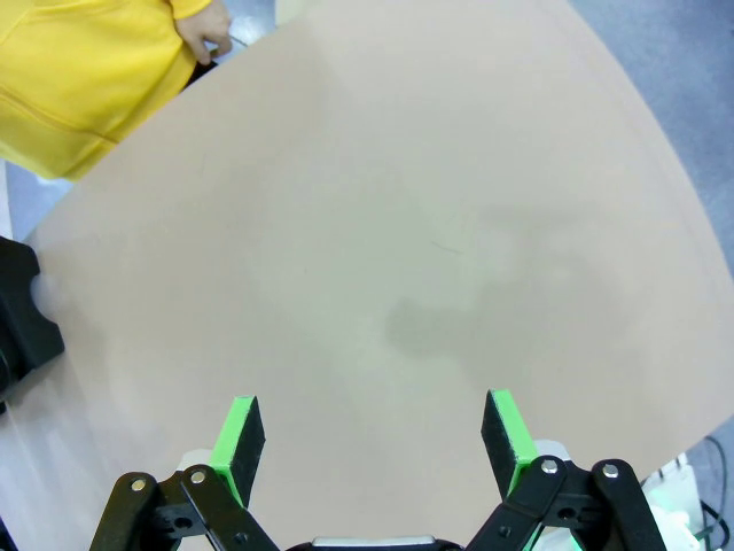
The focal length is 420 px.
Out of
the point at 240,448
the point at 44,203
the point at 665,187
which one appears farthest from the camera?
the point at 44,203

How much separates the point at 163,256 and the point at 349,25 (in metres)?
0.315

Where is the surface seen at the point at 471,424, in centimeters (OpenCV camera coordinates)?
(9.4, 12.5, 34.9)

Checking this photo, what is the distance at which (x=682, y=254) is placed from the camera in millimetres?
313

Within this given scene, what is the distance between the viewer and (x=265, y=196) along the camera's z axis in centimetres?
39.0

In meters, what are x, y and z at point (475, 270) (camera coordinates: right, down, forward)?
(0.094, -0.011, 0.352)

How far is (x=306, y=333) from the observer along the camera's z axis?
37.9 cm

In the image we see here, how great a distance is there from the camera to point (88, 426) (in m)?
0.431

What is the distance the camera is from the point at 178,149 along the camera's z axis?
1.353ft

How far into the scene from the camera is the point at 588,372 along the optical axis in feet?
1.083

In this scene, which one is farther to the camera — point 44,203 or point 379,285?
point 44,203

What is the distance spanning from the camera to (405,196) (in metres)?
0.365

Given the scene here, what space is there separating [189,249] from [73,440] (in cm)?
32.9

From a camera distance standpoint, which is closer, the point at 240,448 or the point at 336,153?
the point at 240,448

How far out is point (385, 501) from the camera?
361 mm

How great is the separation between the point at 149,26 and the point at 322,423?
1.840ft

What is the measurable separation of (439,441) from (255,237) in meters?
0.258

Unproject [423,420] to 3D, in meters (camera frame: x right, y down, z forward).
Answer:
(0.051, 0.123, 0.357)

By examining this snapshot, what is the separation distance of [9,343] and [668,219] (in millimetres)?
728

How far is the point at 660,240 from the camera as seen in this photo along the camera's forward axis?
0.319 m

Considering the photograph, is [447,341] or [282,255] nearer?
[447,341]

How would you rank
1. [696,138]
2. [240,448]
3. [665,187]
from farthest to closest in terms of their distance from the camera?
[696,138], [665,187], [240,448]

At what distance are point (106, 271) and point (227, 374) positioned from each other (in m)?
0.203
